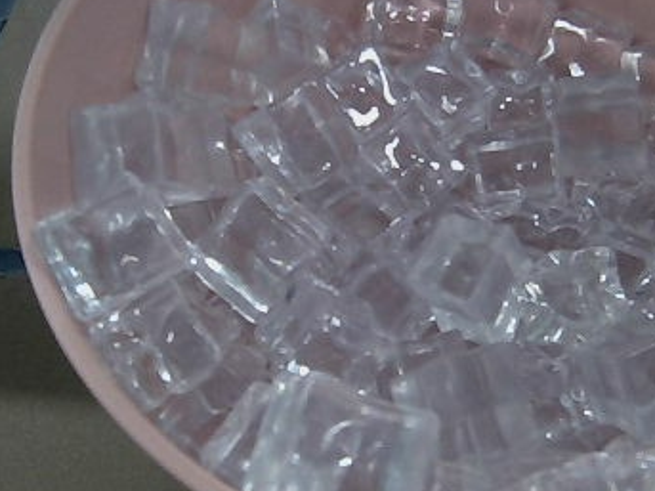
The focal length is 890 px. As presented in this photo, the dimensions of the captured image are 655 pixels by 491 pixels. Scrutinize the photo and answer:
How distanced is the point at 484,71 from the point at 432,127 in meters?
0.026

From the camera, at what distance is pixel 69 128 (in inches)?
7.74

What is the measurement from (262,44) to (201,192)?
0.172ft

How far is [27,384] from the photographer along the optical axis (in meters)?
0.255

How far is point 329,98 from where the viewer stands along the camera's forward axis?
0.236 metres

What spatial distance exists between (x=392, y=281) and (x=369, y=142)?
0.043 m

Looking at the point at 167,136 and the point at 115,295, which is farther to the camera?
the point at 167,136

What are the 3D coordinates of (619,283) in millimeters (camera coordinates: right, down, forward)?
(70, 9, 210)

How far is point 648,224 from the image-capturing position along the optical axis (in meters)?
0.223

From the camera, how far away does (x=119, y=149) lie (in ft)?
0.653

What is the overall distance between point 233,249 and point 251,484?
0.211ft

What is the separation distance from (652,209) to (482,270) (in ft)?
0.167

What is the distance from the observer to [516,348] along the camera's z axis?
19.9cm

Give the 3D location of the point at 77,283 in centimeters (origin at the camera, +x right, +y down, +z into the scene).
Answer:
(-4.7, 0.7, 17.1)

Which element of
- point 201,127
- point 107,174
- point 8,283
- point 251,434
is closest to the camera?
point 251,434

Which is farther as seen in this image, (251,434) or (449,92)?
(449,92)

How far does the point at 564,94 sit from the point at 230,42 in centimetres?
9.0

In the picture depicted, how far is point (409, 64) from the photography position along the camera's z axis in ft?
0.817

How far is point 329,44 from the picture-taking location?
252mm

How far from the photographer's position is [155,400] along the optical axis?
164 millimetres

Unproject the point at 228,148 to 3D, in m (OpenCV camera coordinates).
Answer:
(-0.025, -0.025, 0.227)

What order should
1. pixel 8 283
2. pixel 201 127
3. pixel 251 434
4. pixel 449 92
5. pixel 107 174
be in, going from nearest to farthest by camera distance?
pixel 251 434 < pixel 107 174 < pixel 201 127 < pixel 449 92 < pixel 8 283

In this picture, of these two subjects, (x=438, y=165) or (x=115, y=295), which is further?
(x=438, y=165)
